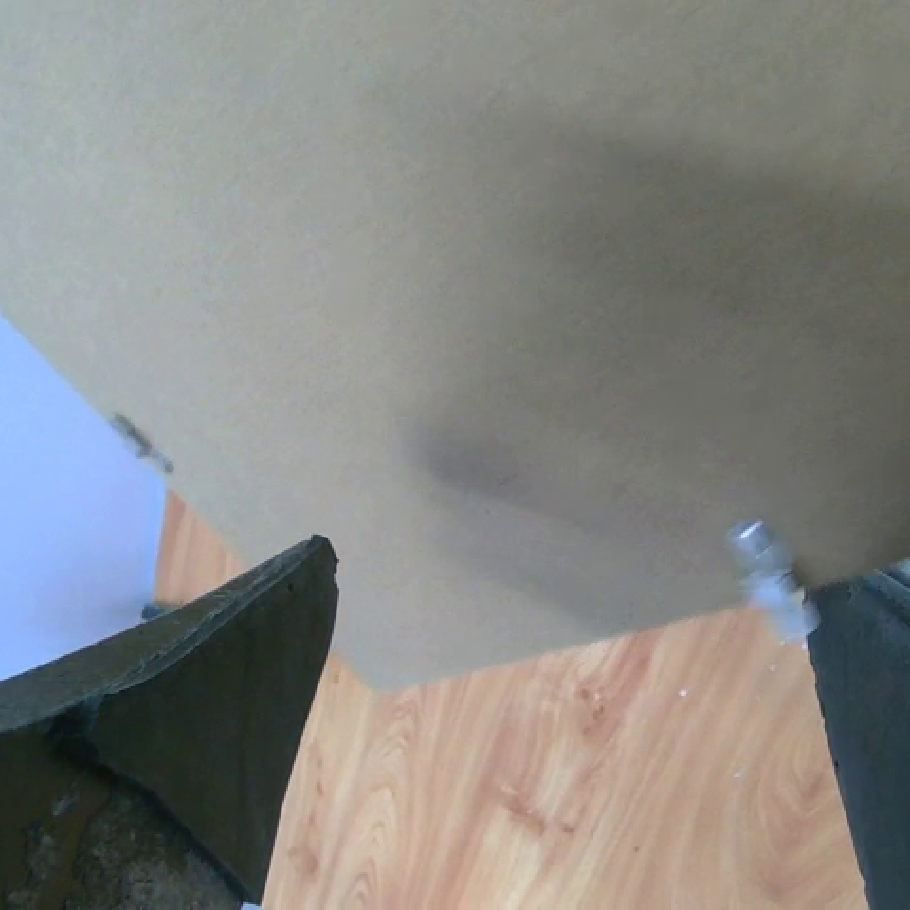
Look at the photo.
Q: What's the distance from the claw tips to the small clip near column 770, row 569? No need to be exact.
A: 4 centimeters.
